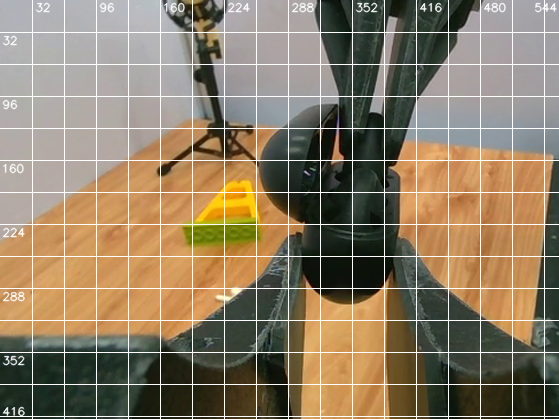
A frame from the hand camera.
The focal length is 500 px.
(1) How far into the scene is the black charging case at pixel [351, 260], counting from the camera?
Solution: Roughly 11.4 cm
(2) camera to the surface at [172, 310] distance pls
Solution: Roughly 57.6 cm
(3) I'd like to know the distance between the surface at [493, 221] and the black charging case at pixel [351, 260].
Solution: Roughly 56.0 cm
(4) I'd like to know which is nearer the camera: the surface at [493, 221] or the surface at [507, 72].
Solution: The surface at [493, 221]
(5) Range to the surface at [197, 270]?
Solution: Roughly 62.6 cm
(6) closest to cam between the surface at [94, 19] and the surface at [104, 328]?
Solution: The surface at [104, 328]
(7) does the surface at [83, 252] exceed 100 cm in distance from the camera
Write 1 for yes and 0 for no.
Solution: 0
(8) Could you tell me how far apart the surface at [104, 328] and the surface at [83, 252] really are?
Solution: Roughly 16.1 cm
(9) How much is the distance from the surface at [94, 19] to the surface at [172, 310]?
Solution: Roughly 51.3 cm
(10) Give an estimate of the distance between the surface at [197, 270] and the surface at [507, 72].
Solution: Roughly 55.5 cm
